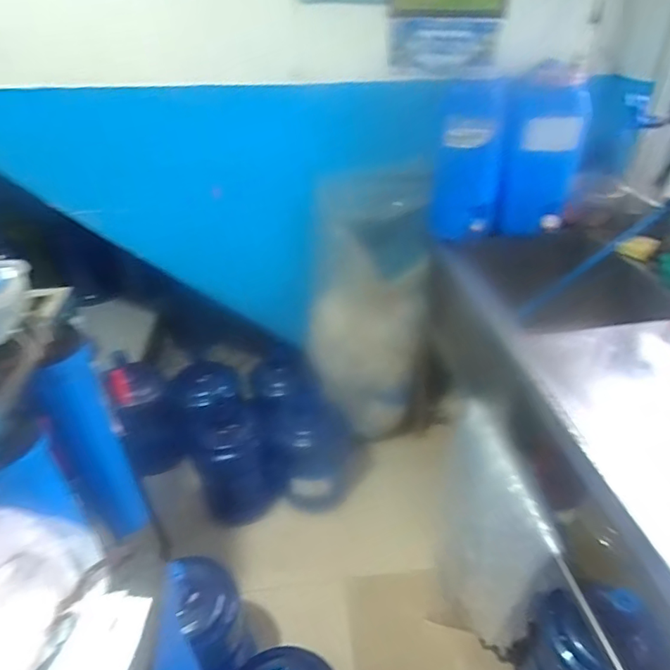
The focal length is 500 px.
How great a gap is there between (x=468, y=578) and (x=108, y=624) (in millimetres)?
882

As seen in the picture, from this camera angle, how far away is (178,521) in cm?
183.7

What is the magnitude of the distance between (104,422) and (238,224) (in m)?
1.007

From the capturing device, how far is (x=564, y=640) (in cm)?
97.1

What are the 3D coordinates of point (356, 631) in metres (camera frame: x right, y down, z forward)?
(0.063, 0.870, 1.364)

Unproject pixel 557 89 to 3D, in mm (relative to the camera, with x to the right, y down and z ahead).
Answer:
(534, -576, 1249)

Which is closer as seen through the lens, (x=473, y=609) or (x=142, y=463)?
(x=473, y=609)

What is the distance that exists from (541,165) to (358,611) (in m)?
1.370

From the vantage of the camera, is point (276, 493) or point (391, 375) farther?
point (391, 375)

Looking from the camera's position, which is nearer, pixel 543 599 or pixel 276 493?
pixel 543 599

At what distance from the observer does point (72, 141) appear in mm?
1627

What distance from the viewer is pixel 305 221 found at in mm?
1802

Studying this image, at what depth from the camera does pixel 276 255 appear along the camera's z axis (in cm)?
186.7

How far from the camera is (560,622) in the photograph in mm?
981

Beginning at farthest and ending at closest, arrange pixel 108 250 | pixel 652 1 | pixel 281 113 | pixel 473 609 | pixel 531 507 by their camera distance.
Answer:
1. pixel 108 250
2. pixel 281 113
3. pixel 652 1
4. pixel 473 609
5. pixel 531 507

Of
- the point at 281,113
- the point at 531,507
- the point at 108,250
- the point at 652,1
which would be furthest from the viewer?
the point at 108,250

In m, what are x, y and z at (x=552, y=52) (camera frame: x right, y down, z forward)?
(0.608, -0.773, 1.467)

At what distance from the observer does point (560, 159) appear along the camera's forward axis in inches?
53.45

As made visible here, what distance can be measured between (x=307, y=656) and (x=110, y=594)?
489 millimetres

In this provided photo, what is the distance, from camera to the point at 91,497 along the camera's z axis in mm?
1006

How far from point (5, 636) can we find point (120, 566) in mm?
155

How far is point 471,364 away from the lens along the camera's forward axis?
4.845ft

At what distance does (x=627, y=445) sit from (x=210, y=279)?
4.829 feet
